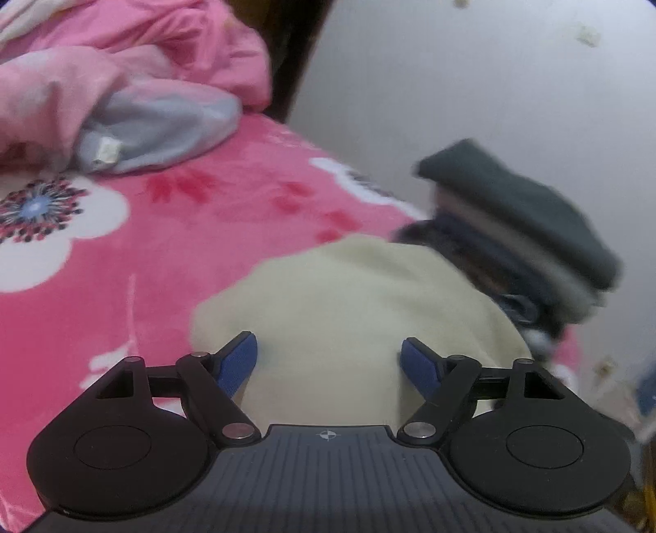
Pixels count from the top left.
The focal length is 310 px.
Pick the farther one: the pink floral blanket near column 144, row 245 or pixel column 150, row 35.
pixel column 150, row 35
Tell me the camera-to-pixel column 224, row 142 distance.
51.8cm
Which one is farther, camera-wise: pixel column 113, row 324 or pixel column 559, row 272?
pixel column 559, row 272
